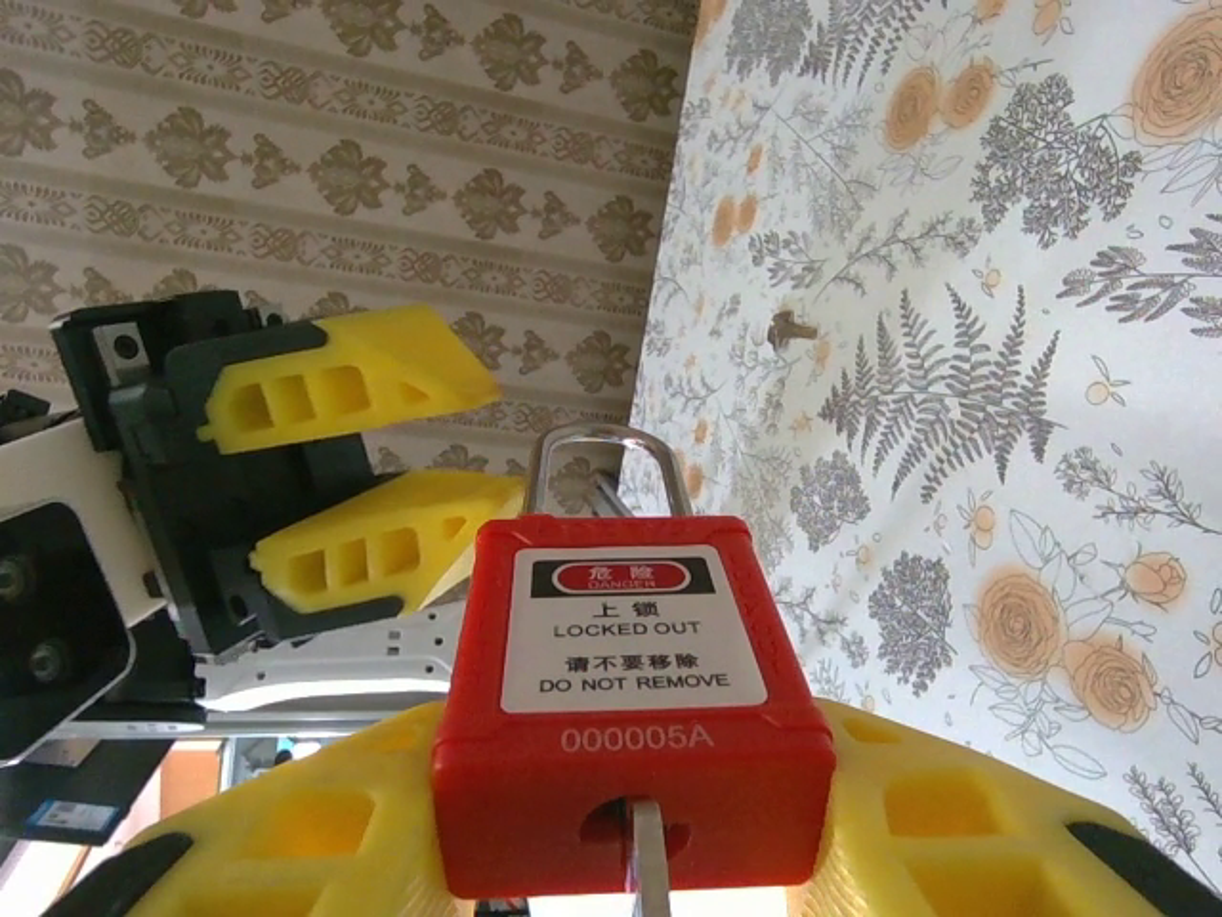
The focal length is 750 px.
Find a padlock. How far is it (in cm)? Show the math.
Pixel: (631, 679)
Opposite edges: (455, 665), (791, 649)
Apparent size = sqrt((791 - 455)**2 + (665 - 649)**2) = 336 px
Real size ~ 3.6 cm
Depth = focal length * real size / apparent size = 750 * 3.6 / 336 = 8.0 cm
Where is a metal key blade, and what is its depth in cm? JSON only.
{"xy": [646, 858], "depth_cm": 6.8}
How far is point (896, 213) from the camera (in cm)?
37.4
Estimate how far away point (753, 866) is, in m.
0.058
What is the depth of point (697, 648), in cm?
8.2
